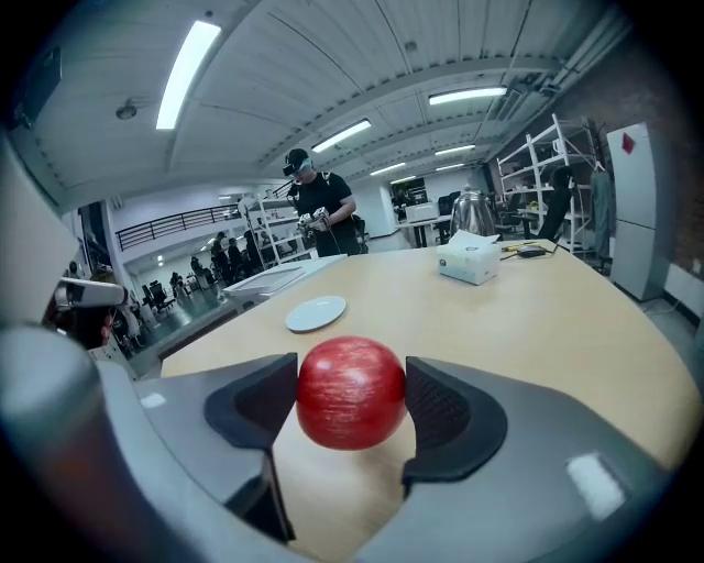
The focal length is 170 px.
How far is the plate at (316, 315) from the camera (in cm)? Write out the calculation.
Real span ~ 15.3 cm
Edge pixels: (285, 324), (345, 304)
Span in the image = sqrt((345 - 285)**2 + (324 - 304)**2) = 63 px
Distance from the camera = focal length * real span / span in the image = 170 * 15.3 / 63 = 41.3 cm
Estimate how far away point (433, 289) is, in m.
0.365
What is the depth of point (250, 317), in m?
0.486
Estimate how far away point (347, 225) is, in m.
1.185
